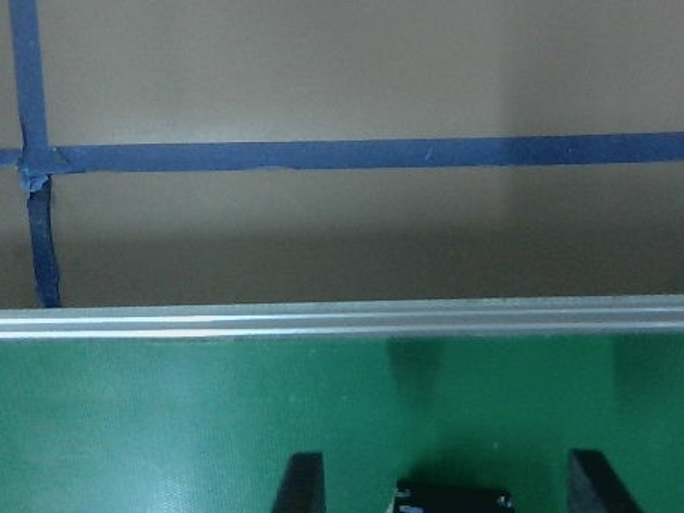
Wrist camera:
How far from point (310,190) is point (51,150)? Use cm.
9.7 cm
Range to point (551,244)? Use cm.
24.4 cm
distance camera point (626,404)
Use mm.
182 mm
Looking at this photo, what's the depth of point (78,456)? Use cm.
20.7 cm
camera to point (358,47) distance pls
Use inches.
9.4 in
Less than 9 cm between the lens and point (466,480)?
no
